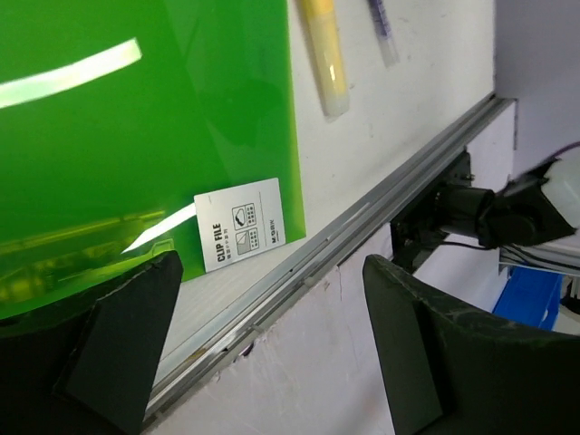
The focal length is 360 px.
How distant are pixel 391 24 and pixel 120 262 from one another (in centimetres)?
31.7

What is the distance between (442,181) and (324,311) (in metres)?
0.24

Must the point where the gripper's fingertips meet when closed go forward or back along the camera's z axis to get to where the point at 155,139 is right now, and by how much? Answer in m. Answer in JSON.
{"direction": "forward", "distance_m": 0.055}

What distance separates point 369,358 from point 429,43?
37.5cm

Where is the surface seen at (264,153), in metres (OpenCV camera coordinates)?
(-0.014, -0.049, 0.260)

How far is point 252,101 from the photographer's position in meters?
0.24

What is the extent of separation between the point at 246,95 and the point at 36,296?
17.0cm

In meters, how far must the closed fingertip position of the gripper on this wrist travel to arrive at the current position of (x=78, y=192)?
0.11

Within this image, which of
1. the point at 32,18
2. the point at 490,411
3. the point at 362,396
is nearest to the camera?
the point at 490,411

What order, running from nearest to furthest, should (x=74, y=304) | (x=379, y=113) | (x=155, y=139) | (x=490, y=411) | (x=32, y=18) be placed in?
(x=490, y=411) → (x=74, y=304) → (x=32, y=18) → (x=155, y=139) → (x=379, y=113)

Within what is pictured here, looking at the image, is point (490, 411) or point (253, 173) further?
point (253, 173)

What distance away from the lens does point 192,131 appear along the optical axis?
0.22 meters

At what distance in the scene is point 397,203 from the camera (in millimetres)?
410

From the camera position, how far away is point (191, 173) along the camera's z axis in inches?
8.80

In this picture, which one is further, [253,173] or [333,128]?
[333,128]

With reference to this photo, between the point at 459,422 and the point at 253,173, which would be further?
the point at 253,173

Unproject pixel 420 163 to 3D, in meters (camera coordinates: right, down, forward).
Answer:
(0.166, -0.070, 0.431)

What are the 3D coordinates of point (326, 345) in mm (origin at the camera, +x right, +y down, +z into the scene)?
(45, 129, 367)

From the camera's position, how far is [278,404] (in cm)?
33.3

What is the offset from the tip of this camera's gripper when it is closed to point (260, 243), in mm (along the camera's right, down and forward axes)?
(-11, 0, 112)

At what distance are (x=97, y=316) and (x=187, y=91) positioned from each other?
161 millimetres

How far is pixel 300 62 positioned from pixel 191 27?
92 mm

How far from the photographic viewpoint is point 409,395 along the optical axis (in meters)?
0.10

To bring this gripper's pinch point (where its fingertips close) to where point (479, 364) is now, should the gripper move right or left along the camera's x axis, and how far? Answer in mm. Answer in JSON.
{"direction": "right", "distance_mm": 40}

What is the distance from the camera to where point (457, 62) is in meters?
0.44

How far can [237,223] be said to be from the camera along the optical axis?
0.805 feet

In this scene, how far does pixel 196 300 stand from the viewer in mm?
250
